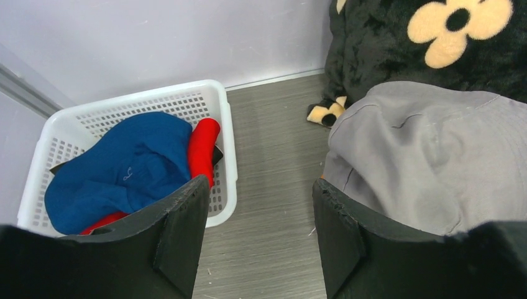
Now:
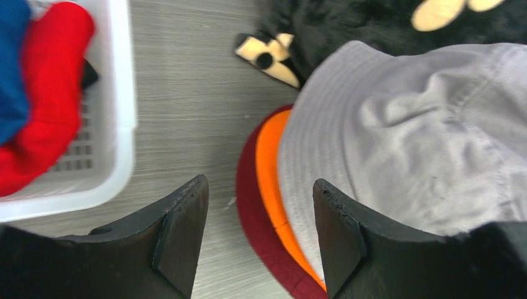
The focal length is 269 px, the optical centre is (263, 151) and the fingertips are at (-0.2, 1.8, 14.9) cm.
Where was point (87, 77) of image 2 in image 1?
[217, 156]
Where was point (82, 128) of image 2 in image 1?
[216, 186]
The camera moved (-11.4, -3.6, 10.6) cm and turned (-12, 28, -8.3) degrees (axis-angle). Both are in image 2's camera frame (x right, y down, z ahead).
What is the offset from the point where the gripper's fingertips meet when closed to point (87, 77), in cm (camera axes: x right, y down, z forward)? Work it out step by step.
In image 1: (217, 156)
Lens distortion: small
Corrected for the turn = (217, 156) rotated by (12, -28, 8.3) degrees = (56, 72)
Disparity in x = 56 - 87 = -31 px
Pixels from centre = 56 - 263 = -207 px
Depth = (focal length × move right - pixels from centre × move ahead) / disparity = (269 × (-11.4) - (-207) × 10.6) / (-31) = (-3066.6 - (-2194.2)) / (-31) = -872.4 / (-31) = 28.1 cm
Right of the camera ≈ -18.6 cm
Down from the camera ≈ -7.8 cm
Offset = (right, down, depth) - fingertips = (-18.6, -7.8, 28.1) - (-0.2, 1.8, 14.9) = (-18.4, -9.6, 13.2) cm
Between the fingers? no
